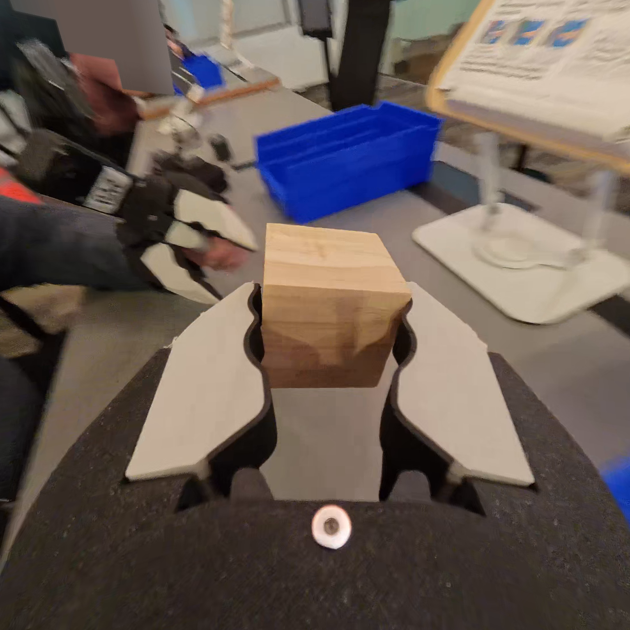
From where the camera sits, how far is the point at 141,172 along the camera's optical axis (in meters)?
1.035

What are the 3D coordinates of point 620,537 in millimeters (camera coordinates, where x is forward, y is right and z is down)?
(50, 51, 37)

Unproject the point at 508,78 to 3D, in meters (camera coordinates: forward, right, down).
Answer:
(0.298, 0.193, -0.234)

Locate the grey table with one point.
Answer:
(556, 375)

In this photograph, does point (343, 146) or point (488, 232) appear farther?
point (343, 146)

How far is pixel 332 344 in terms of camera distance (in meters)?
0.119

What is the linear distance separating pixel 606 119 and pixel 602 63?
0.180ft

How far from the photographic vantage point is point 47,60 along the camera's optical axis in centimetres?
160.0

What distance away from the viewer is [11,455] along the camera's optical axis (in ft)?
1.070

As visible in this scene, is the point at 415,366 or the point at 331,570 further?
the point at 415,366

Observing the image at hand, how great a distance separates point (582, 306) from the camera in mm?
319

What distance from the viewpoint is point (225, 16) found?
1.895 metres

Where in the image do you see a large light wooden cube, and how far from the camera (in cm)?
[328,309], 10.8 cm

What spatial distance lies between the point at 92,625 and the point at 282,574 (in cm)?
2.4

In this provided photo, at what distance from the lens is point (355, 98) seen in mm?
1304

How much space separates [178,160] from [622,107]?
1.109 m

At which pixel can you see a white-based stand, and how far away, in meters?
(522, 281), 0.359 meters

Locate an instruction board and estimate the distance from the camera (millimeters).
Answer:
(562, 38), 267 millimeters

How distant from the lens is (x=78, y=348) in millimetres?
422

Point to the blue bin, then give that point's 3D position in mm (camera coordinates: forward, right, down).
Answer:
[344, 163], at (488, 48, -238)

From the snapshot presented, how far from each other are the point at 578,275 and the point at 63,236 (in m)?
0.646

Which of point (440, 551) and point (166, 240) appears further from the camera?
point (166, 240)
